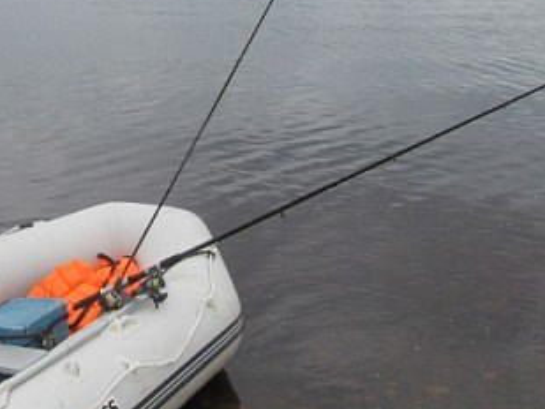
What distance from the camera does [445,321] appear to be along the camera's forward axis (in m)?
7.71

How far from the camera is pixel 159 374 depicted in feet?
17.2

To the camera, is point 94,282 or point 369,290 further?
point 369,290

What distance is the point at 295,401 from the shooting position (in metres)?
6.37

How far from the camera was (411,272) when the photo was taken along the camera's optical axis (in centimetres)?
869

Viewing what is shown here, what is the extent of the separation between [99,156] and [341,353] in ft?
18.8

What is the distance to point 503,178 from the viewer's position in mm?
11614

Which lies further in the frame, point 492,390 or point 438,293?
point 438,293

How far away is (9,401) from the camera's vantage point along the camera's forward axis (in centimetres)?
438

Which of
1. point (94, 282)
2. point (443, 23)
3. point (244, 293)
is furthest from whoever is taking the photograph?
point (443, 23)

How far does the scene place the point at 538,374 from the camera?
22.6 ft

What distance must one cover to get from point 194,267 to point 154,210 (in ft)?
3.14

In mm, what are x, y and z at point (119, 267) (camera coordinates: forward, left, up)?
(6261, 974, -399)

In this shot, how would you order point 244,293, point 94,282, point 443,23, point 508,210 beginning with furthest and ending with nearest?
1. point 443,23
2. point 508,210
3. point 244,293
4. point 94,282

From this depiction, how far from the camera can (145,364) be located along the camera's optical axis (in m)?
5.13

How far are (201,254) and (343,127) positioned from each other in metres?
7.59

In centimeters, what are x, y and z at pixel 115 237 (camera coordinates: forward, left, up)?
(706, 113, -24)

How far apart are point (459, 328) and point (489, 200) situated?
3433 millimetres

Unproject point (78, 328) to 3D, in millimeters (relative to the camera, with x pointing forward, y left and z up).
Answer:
(5711, 1124, -723)

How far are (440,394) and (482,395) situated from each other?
0.26 m

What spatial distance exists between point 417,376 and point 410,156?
5.99m

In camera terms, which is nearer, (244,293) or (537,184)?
(244,293)

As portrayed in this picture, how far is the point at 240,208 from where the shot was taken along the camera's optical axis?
395 inches
